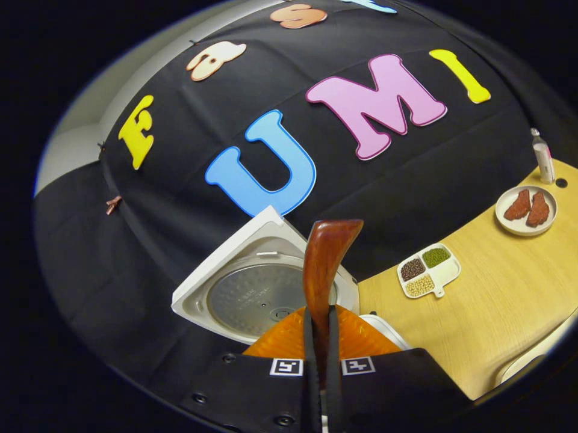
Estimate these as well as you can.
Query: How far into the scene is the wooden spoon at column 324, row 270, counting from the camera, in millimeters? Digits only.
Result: 106
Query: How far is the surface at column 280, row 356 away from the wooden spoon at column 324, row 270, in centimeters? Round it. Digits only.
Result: 6
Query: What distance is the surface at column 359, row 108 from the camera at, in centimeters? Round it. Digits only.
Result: 43
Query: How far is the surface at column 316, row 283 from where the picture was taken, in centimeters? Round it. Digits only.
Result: 11
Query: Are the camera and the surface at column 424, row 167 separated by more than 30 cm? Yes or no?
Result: yes
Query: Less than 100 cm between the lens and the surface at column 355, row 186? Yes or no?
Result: yes
